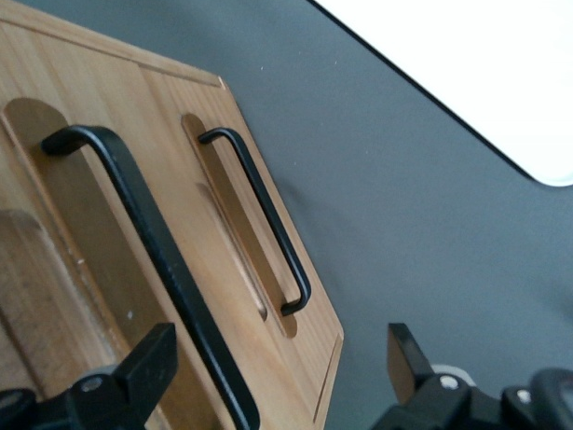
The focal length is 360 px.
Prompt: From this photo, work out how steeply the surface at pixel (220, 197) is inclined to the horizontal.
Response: approximately 87 deg

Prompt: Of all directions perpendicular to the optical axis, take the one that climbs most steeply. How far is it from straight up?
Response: approximately 69 deg

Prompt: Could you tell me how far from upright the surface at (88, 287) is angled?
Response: approximately 43 deg

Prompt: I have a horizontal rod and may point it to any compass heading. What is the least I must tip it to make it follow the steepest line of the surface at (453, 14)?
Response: approximately 0 deg

